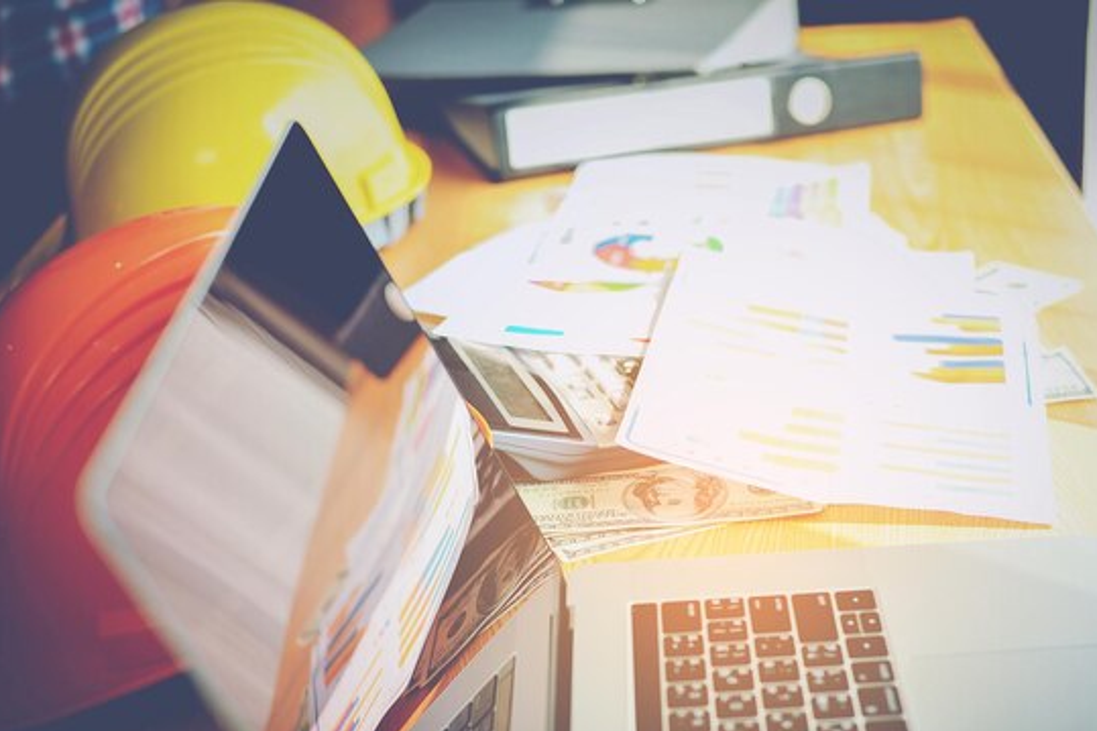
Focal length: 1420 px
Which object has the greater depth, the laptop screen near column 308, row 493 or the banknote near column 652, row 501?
banknote

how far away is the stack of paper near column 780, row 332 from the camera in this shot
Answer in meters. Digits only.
0.726

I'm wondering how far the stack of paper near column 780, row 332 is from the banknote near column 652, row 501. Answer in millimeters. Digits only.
128

